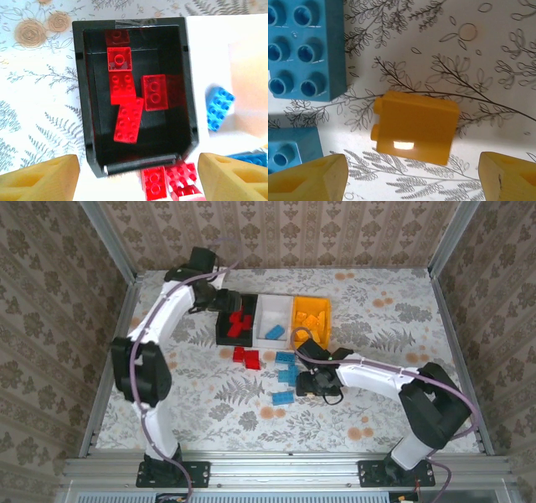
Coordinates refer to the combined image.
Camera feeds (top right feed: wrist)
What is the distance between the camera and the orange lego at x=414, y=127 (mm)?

97 mm

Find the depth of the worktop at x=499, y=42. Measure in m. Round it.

0.10 m

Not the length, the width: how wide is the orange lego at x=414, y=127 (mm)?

38 mm

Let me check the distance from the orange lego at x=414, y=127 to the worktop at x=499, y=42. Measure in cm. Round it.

6 cm

